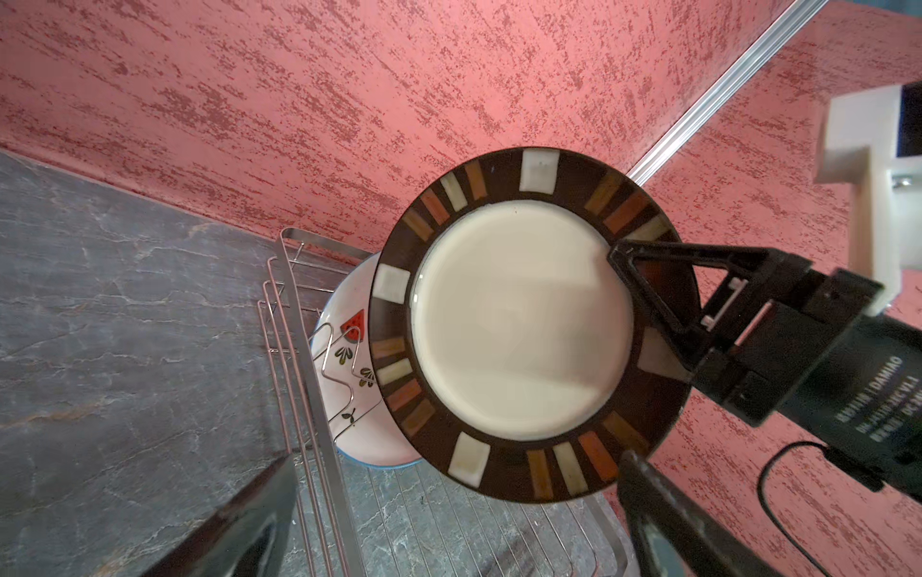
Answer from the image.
Moving 32 centimeters along the pointing direction, do the gripper's fingertips overshoot the small plate located at [370, 437]? Format: JSON
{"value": true}

What direction should the gripper shift laterally to get farther from the dish rack located at [382, 521]? Format: JSON
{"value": "right"}

Along the horizontal axis, is the small plate located at [370, 437] left of the end effector? Format: JSON
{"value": true}

